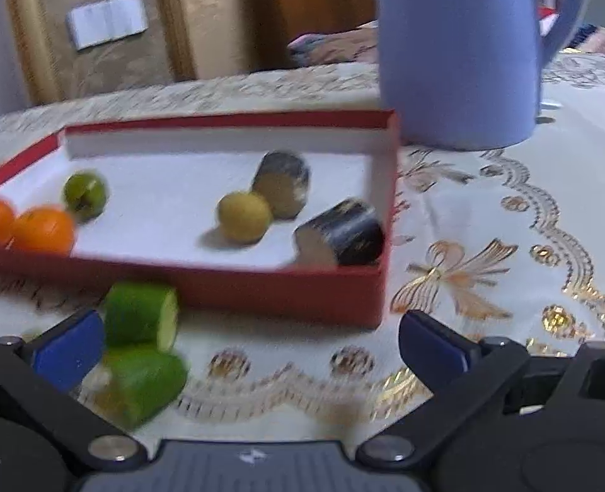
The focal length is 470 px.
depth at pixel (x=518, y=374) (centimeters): 8.2
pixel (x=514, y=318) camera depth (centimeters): 20.0
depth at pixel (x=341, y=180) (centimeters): 32.6
